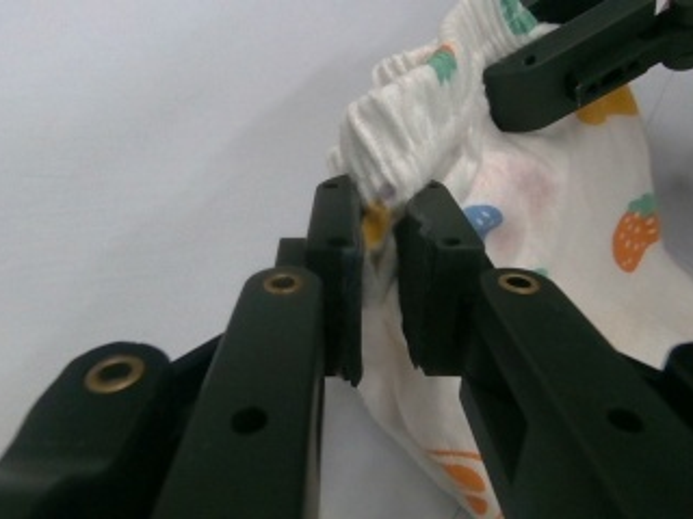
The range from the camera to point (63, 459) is 1.8 inches.
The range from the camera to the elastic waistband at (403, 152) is 3.7 inches.
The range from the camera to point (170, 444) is 2.4 inches.
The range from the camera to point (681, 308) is 7.0 inches.
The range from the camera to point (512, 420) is 2.7 inches.
